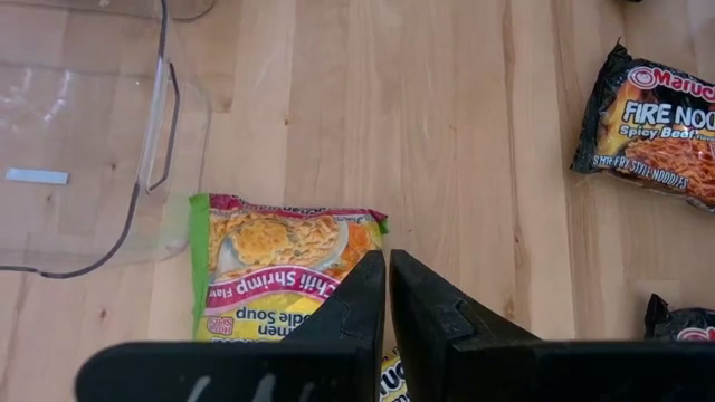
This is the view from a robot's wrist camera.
Dragging a cursor across the photo from the left edge to the right edge, which would it pass first, the black Maruchan packet at (646, 143) or the chili shrimp packet at (276, 255)? Answer in JSON.
=> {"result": "the chili shrimp packet"}
Which side of the black Maruchan packet at (646, 143) do I nudge, left or right, so it ends up closer to the middle of the image? Answer in JSON.
=> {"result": "right"}
